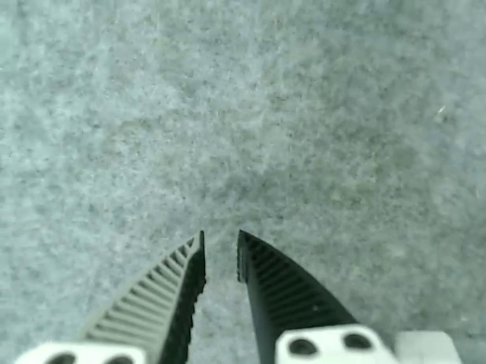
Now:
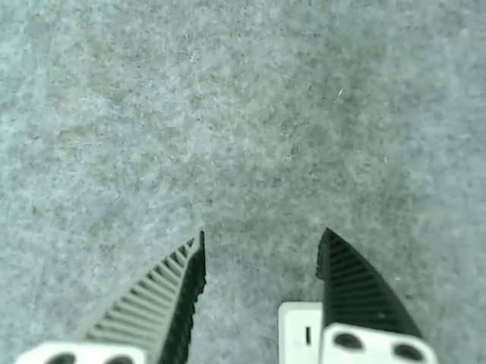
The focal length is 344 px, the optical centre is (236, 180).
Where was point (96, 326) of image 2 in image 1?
on the gripper
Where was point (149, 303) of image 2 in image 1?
on the gripper
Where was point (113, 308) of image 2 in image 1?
on the gripper
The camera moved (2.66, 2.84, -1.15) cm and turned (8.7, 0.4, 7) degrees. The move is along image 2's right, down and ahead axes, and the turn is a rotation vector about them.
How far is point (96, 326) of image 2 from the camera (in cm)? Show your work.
Same point in image 1: it moves with the camera, so can't triangulate
Depth by eye ≈ 8.3 cm
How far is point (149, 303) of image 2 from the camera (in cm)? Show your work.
Same point in image 1: it moves with the camera, so can't triangulate
Depth by eye ≈ 9.0 cm
